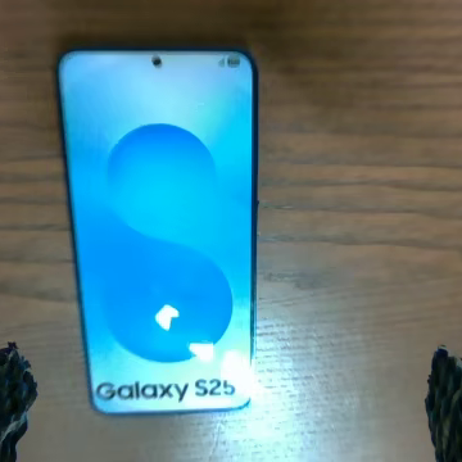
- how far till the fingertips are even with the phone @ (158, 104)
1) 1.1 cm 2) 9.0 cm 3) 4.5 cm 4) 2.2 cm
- 2) 9.0 cm
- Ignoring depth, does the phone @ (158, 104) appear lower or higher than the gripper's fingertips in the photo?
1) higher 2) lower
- 1) higher
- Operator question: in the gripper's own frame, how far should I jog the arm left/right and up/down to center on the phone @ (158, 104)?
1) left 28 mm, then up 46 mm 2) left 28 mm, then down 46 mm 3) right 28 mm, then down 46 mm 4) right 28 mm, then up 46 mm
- 1) left 28 mm, then up 46 mm
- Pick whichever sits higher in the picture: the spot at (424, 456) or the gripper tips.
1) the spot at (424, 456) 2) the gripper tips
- 2) the gripper tips
